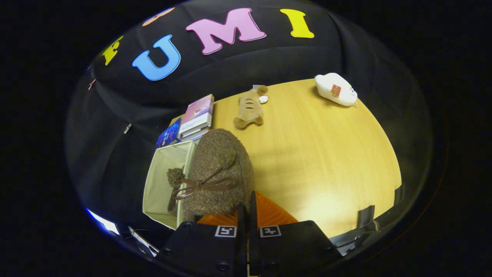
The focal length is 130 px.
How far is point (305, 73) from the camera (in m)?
0.628
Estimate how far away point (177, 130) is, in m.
0.557
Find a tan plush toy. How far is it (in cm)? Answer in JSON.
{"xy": [249, 108], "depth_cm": 47.8}
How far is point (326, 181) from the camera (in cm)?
29.1
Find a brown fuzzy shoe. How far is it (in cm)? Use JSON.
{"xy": [215, 169], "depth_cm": 12.6}
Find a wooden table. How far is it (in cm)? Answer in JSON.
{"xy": [326, 161], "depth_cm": 32.2}
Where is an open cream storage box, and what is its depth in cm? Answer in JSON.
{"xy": [161, 181], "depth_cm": 35.3}
